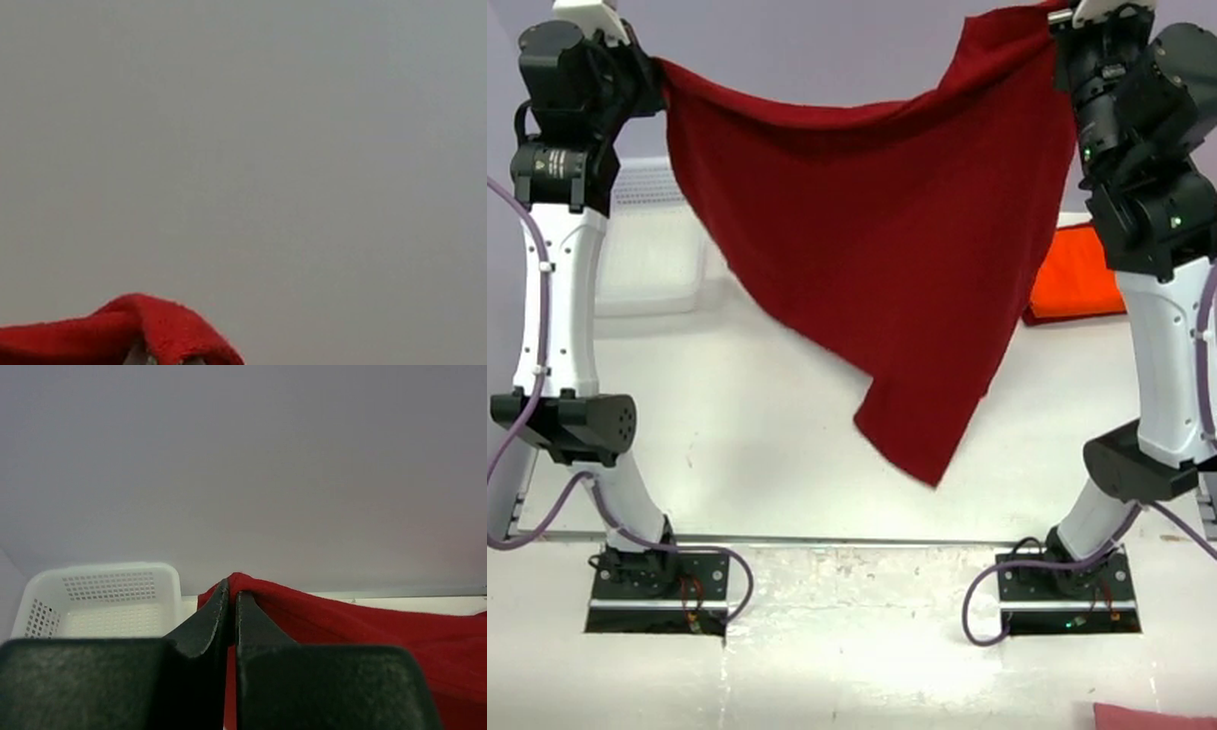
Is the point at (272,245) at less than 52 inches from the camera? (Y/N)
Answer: Y.
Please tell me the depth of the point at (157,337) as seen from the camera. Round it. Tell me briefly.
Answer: Its depth is about 5 inches.
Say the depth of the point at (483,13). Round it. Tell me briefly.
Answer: The point at (483,13) sits about 20 inches away.
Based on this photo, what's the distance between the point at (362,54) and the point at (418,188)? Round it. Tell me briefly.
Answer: Estimated: 5 inches.
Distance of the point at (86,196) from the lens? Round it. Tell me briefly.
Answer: About 21 inches.
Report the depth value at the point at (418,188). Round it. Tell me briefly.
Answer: I'd estimate 22 inches.
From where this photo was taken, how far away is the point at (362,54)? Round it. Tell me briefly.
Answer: Depth: 20 inches.
